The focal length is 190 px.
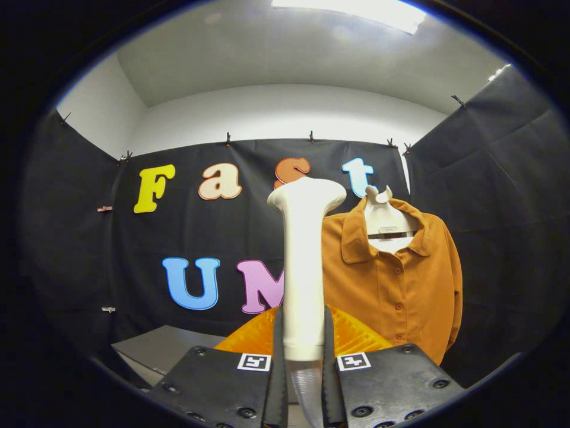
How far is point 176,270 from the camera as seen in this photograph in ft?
2.742

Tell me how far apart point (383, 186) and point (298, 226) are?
1118 millimetres

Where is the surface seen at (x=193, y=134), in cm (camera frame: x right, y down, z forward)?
(-62.5, -61.1, 110.6)

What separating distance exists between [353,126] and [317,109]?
311 mm

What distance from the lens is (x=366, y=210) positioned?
426 mm

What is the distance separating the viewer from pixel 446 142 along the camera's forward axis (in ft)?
2.302

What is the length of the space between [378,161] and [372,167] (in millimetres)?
81

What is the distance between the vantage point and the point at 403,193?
107.3cm

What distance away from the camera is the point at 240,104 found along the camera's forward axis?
1.233 metres

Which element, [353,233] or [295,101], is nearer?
[353,233]

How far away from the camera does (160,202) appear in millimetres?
924

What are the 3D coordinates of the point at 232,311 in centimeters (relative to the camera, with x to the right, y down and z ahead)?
(-26.7, 53.0, 80.6)

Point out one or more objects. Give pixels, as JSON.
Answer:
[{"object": "single pale hanger form", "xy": [387, 217]}, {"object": "black cloth wall", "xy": [515, 207]}]

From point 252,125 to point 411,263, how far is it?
1245 millimetres

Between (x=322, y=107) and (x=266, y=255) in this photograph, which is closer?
(x=266, y=255)

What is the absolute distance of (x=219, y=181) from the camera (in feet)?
3.268

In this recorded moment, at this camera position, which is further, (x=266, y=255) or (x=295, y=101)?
(x=295, y=101)

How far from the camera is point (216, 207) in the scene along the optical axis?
0.954 meters
